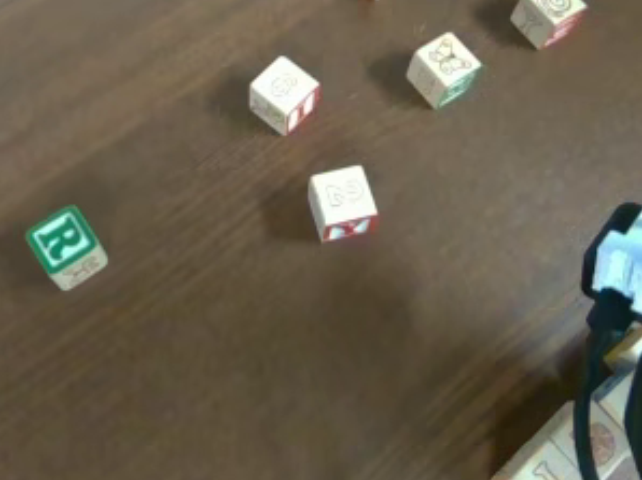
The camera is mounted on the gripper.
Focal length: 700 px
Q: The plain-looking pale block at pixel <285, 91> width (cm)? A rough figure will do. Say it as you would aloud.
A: four centimetres
